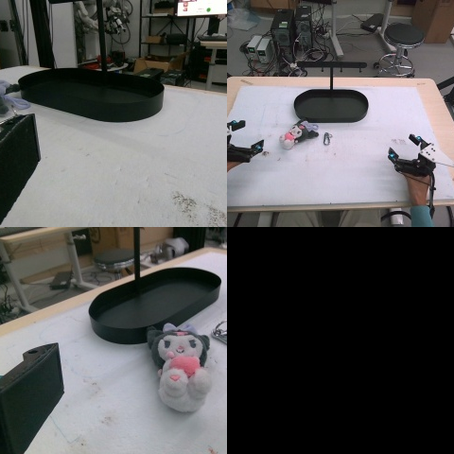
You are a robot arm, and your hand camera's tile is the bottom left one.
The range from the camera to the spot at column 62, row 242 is 2.073 m.
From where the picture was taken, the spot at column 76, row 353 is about 0.313 m away.
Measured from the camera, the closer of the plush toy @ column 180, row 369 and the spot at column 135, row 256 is the plush toy @ column 180, row 369.
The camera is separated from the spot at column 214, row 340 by 0.296 m.
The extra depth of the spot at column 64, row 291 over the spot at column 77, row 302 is 1.630 m.
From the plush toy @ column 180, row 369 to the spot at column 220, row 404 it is 0.071 m.
